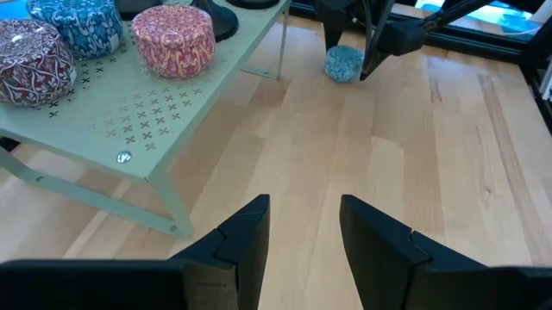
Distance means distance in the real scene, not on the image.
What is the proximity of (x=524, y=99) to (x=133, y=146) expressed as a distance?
0.63 metres

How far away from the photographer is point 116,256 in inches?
10.80

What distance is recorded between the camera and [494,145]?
0.42 m

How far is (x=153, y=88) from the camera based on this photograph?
226 millimetres

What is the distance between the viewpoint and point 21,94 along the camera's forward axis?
186 mm

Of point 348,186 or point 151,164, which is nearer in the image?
point 151,164

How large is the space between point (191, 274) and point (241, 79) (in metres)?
0.45

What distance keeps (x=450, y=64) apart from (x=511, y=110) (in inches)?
5.54

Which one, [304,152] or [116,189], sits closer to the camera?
[116,189]

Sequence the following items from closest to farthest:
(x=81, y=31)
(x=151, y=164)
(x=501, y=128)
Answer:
(x=151, y=164) < (x=81, y=31) < (x=501, y=128)

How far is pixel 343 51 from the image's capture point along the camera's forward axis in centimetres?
46.0

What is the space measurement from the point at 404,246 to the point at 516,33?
0.78 metres

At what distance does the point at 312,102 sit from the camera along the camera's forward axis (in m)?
0.44

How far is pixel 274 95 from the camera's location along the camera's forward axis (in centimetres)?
44.3

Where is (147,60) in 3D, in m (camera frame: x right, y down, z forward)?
(-0.105, -0.078, 0.221)

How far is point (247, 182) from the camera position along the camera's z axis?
0.34 metres

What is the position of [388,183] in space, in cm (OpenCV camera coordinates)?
(14.1, 3.3, 35.6)

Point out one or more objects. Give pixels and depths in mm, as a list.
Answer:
- wooden table (194, 93): 226 mm
